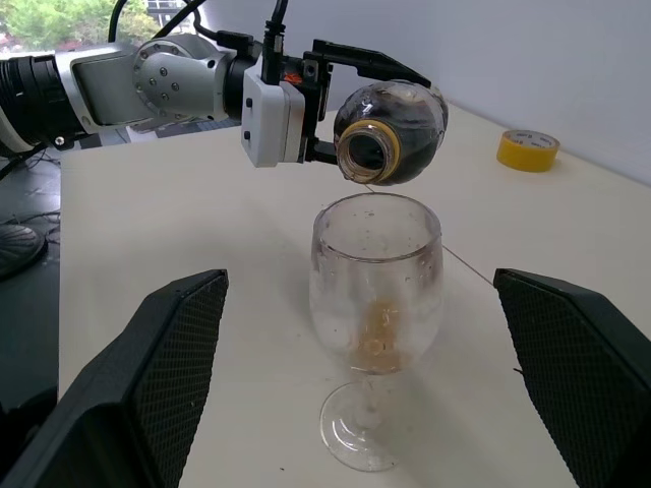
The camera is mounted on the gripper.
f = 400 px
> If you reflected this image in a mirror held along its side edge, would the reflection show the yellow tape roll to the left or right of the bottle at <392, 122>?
left
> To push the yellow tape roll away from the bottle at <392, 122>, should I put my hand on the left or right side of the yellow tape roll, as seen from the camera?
left
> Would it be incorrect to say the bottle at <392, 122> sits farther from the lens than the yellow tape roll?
yes
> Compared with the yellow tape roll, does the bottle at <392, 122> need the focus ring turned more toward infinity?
no
